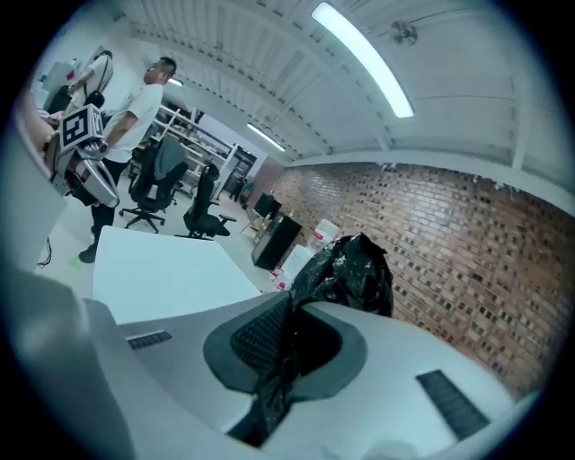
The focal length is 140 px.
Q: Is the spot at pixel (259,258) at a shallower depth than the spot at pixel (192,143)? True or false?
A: True.
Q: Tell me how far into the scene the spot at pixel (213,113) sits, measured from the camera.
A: Approximately 2.8 m.
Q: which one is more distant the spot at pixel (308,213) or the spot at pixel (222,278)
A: The spot at pixel (308,213).
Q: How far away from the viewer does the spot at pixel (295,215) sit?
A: Approximately 2.7 m.
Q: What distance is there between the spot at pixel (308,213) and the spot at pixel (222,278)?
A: Approximately 2.0 m.
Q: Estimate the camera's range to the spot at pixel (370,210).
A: Approximately 1.5 m.
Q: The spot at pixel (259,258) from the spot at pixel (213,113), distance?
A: Approximately 4.1 m.
